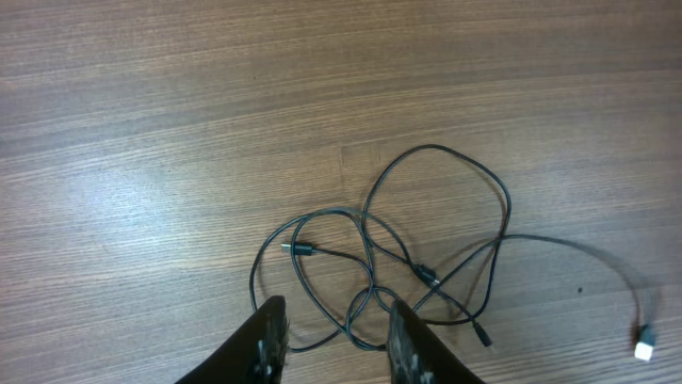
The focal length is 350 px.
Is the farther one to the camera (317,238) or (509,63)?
(509,63)

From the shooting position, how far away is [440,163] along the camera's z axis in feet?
1.128

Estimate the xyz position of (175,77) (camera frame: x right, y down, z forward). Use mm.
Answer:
(-154, -107, 318)

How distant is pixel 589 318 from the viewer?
35.4 centimetres

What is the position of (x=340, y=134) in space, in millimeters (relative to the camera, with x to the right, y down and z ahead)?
(-1, -56, 333)

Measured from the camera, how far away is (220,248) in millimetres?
314

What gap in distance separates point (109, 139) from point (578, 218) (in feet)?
1.528

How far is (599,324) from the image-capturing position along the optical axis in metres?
0.355

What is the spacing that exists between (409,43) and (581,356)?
365mm

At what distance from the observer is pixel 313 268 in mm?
323

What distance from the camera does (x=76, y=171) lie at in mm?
303

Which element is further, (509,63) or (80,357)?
(509,63)

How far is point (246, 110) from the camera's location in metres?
0.324

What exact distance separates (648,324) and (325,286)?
0.346 m

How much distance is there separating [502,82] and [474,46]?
4.7 centimetres

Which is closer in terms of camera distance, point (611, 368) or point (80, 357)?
point (80, 357)

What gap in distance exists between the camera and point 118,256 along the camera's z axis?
303 millimetres
